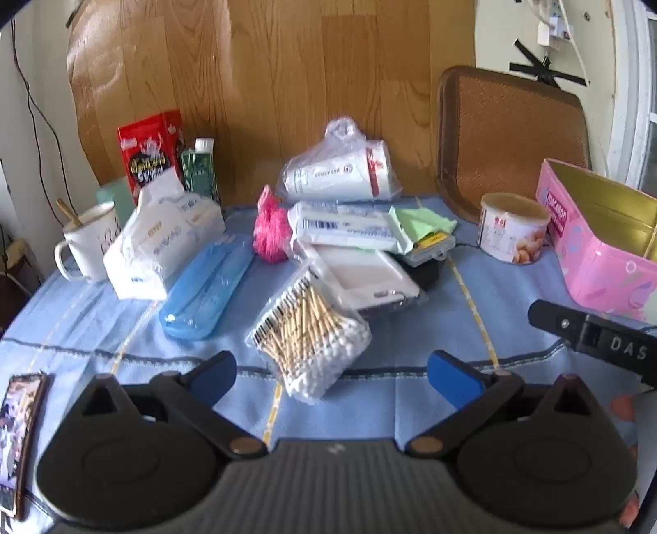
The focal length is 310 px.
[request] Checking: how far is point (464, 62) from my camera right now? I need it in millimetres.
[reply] 392
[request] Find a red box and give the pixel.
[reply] (150, 152)
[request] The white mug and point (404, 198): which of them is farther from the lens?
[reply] point (404, 198)
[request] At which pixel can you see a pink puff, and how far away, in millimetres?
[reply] (269, 234), 300 millimeters
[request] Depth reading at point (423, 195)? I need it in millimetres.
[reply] 467
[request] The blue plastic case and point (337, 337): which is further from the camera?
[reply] blue plastic case
